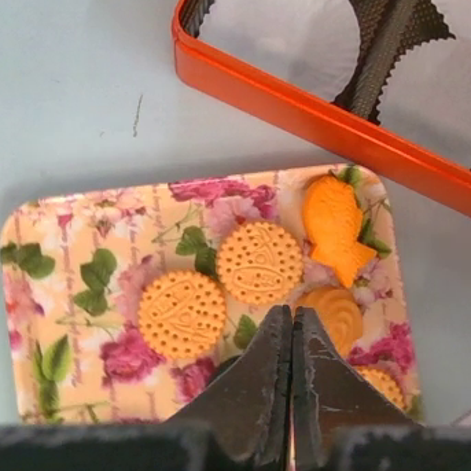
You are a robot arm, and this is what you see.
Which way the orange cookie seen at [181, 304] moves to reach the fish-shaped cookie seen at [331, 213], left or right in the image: right.
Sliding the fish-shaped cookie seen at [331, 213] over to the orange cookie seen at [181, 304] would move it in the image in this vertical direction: down.
